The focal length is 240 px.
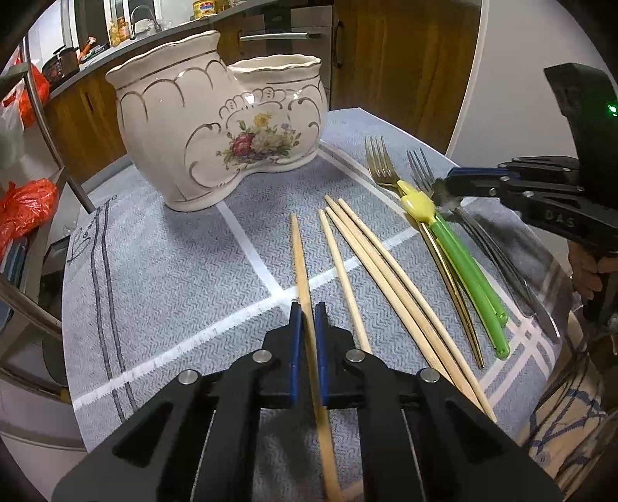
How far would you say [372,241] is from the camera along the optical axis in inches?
6.17

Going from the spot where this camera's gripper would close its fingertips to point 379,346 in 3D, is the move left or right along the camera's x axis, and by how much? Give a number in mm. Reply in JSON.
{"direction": "right", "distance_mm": 39}

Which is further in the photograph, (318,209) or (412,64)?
(412,64)

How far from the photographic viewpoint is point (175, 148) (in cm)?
12.2

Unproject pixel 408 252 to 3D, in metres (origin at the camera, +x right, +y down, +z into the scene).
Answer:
(0.069, -0.001, 0.152)

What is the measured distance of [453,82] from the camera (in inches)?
11.86

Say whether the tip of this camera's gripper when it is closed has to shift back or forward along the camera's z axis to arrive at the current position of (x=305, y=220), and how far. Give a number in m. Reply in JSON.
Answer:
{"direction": "forward", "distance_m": 0.039}

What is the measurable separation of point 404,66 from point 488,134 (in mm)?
266

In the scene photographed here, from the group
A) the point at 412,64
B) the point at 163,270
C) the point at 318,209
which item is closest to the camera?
the point at 163,270

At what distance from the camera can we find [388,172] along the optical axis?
7.92 inches

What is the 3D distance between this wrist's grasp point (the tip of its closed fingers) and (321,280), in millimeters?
23

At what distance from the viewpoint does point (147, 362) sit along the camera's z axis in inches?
4.23

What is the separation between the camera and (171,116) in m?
0.106

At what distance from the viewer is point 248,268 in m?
0.147

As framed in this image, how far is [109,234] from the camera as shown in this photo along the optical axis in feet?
0.534

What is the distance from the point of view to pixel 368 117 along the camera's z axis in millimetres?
282

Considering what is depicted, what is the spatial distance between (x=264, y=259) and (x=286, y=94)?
4.70 inches

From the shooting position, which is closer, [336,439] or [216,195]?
[336,439]

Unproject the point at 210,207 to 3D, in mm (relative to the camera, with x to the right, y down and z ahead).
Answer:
(-78, -38, 180)

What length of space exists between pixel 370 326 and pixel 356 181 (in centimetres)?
12.6

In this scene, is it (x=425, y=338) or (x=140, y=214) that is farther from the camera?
(x=140, y=214)

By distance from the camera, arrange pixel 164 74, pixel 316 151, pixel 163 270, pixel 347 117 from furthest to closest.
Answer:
1. pixel 347 117
2. pixel 316 151
3. pixel 163 270
4. pixel 164 74

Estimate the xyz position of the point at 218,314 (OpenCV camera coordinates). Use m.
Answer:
(-0.051, 0.035, 0.128)

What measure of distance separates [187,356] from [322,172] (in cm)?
17.9

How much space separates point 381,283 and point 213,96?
15.7 cm

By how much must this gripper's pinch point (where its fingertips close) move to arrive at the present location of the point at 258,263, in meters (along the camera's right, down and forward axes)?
(-0.030, -0.028, 0.018)

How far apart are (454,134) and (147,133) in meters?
0.406
